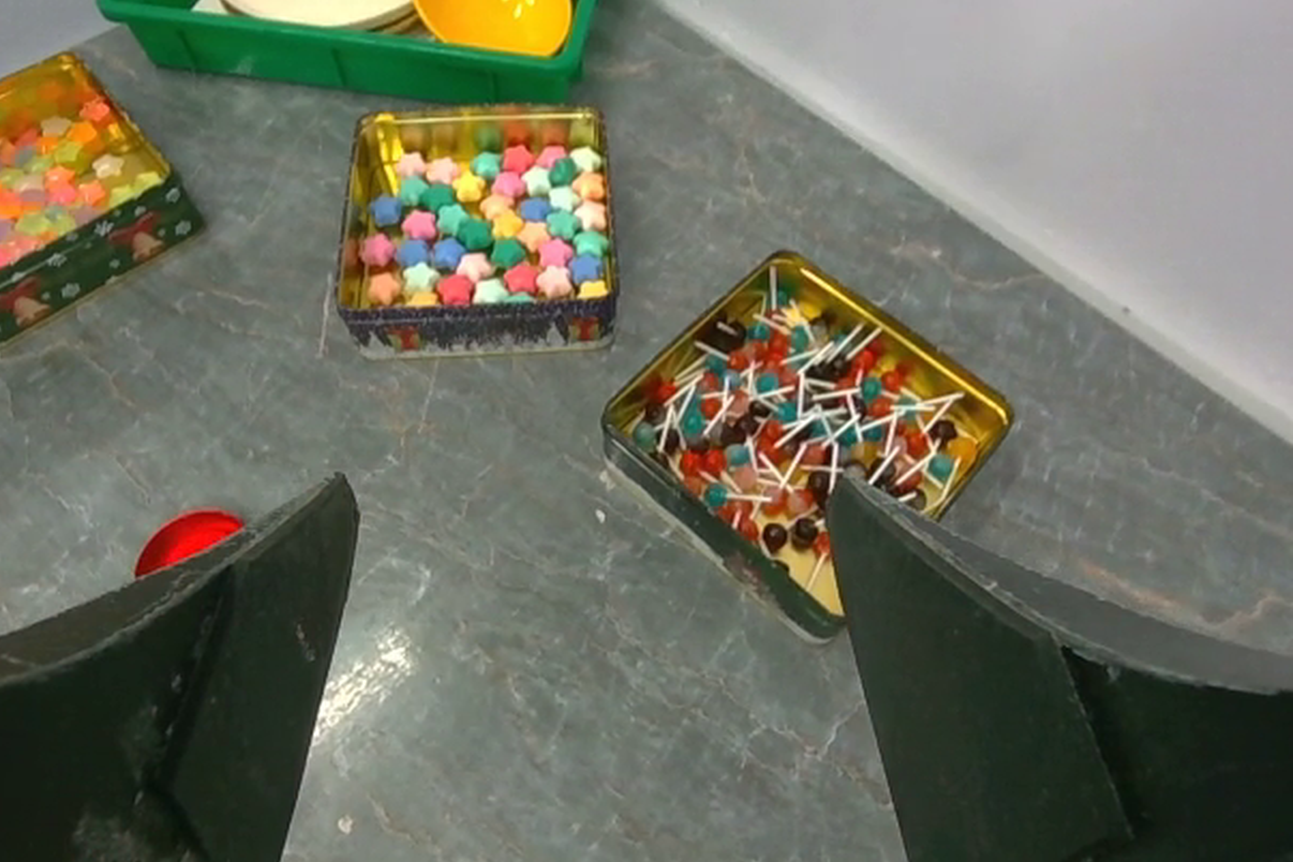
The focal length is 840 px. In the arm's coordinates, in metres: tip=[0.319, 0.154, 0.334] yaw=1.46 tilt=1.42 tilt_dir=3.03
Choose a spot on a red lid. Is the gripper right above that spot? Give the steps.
Red lid: at (194, 530)
Spot straight below the gripper: (584, 763)
Gap right in the picture ≈ -0.224 m
Gap up in the picture ≈ 0.122 m
Picture right, in the arm's axes = (cos(yaw), sin(yaw)) = (cos(1.46), sin(1.46)) = (0.111, 0.994)
Picture up, in the arm's axes = (-sin(yaw), cos(yaw)) = (-0.994, 0.111)
Move = gap right · picture right + gap up · picture up = -0.224 · (0.111, 0.994) + 0.122 · (-0.994, 0.111) = (-0.146, -0.209) m
New position = tip + move = (0.319, 0.154) + (-0.146, -0.209) = (0.173, -0.055) m
Distance to move = √((-0.146)² + (-0.209)²) = 0.255 m
Lined up (within 0.02 m)? 0.255 ≥ 0.02, so no
